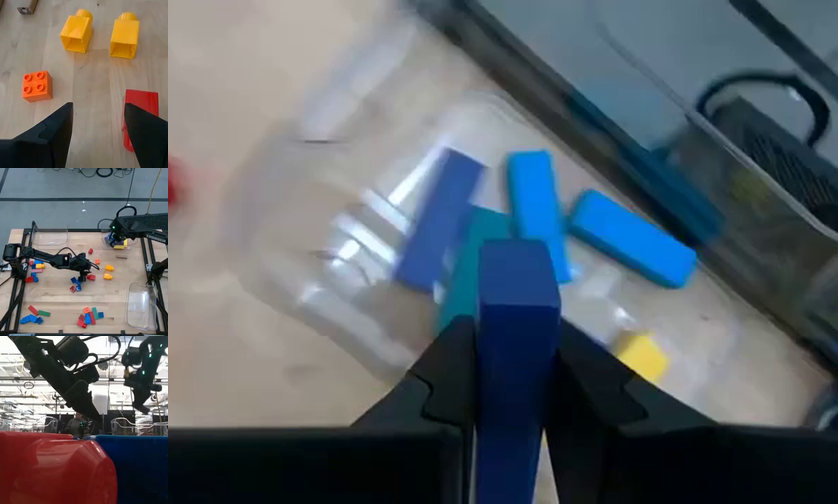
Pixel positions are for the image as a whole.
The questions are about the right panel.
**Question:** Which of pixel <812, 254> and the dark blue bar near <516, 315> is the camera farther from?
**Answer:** pixel <812, 254>

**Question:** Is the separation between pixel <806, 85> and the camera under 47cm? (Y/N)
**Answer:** Y

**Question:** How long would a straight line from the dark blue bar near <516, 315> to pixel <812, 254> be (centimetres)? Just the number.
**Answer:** 27.1

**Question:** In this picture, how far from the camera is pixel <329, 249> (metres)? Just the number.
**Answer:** 0.240

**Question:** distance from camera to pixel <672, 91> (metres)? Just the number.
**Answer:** 0.289

